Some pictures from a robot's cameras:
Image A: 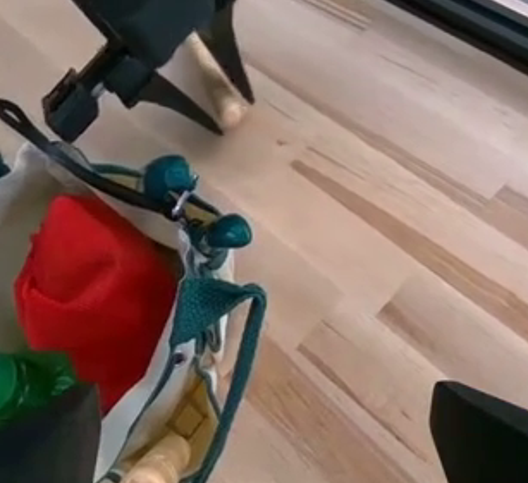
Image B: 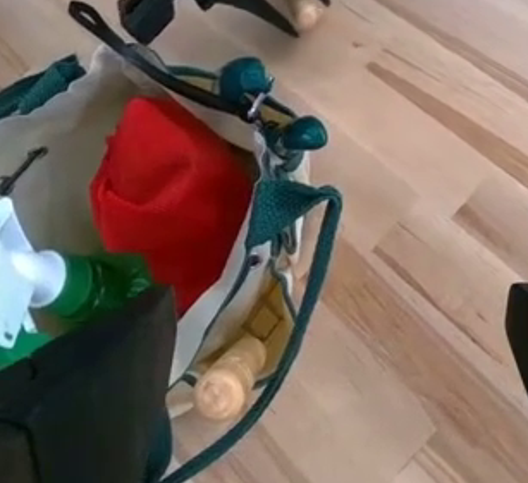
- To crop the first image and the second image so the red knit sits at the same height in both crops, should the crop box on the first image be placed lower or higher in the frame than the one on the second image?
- Lower
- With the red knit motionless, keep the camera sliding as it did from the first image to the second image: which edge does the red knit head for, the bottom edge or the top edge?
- The top edge
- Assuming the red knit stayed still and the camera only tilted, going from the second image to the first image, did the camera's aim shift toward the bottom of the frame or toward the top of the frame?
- Toward the top of the frame
